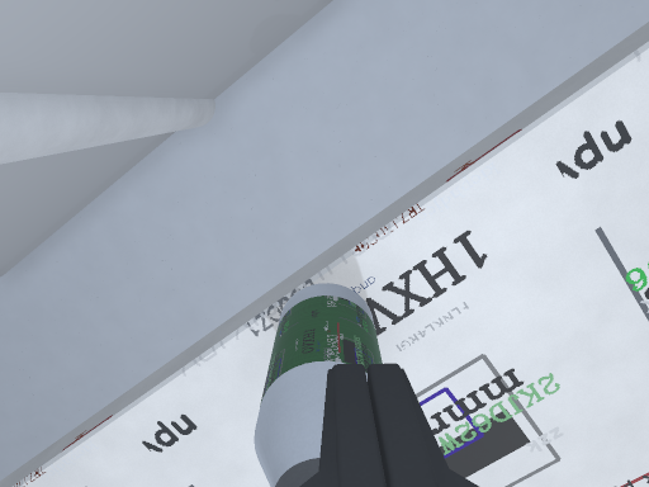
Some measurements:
Can you tell how much farther the camera is from the spot at pixel column 3, row 438 than from the bottle @ column 299, row 377? -> 40 inches
Give me the depth of the spot at pixel column 396, row 274. -> 9 inches
What is the Euclidean distance between the spot at pixel column 271, row 318 and the bottle @ column 299, row 377? -> 3 inches
Quick one: depth of the spot at pixel column 257, row 109? -> 36 inches
Estimate the camera's range to the spot at pixel column 345, row 171. -> 37 inches
How far is the spot at pixel column 224, row 303 from where the picture was taken? -> 41 inches
i need the depth for the spot at pixel column 271, row 318 -> 9 inches
